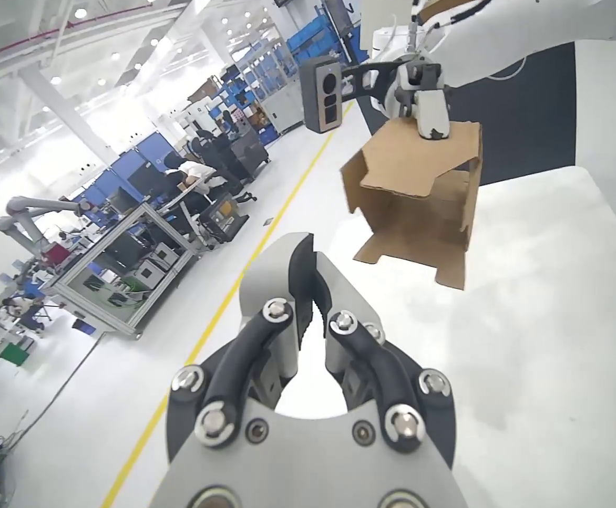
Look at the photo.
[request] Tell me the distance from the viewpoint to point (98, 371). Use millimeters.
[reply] 2562 millimeters
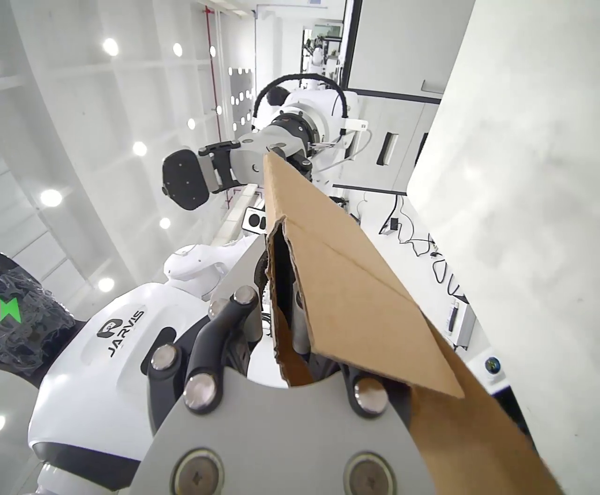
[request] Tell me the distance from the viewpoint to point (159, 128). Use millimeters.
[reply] 4372 millimeters
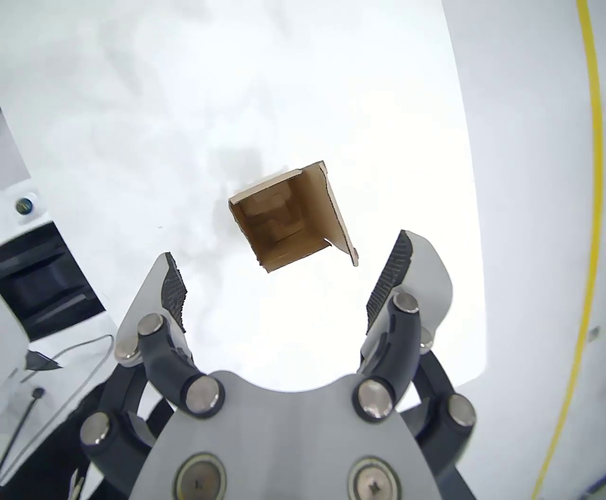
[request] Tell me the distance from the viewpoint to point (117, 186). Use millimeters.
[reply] 295 millimeters
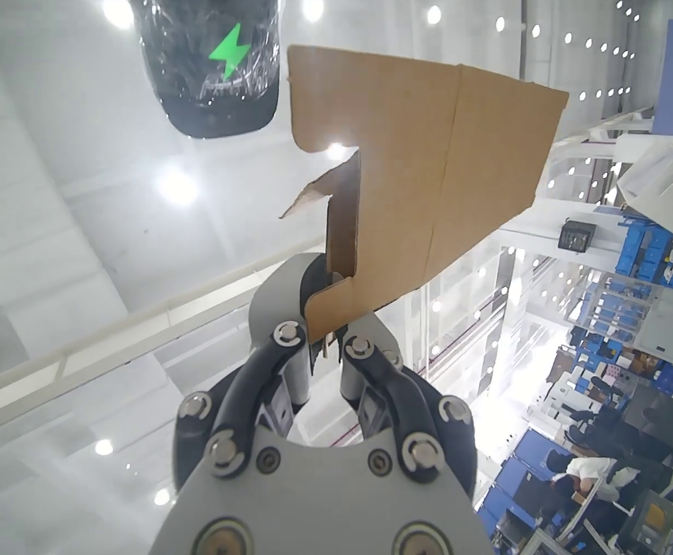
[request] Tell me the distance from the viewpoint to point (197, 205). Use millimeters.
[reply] 6322 millimeters
